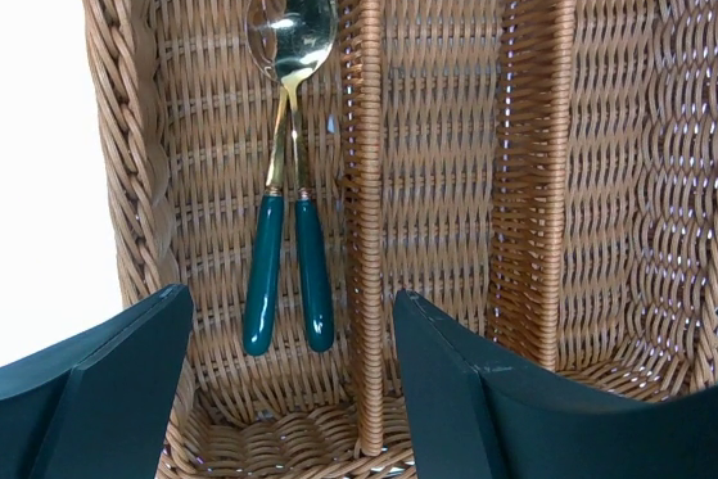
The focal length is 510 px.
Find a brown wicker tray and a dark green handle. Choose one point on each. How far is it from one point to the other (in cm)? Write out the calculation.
Brown wicker tray: pixel (511, 109), depth ~ 25.7 cm
Dark green handle: pixel (317, 307), depth ~ 26.0 cm
Offset across the image ~ 14.2 cm
Depth offset = 26.0 - 25.7 = 0.3 cm
Total distance = sqrt(offset across the image**2 + depth offset**2) = sqrt(14.2**2 + 0.3**2) = 14.2 cm
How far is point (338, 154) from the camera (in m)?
0.255
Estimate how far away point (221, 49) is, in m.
0.233
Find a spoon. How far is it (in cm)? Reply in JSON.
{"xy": [292, 9], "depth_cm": 21.5}
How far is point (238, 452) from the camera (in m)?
0.250
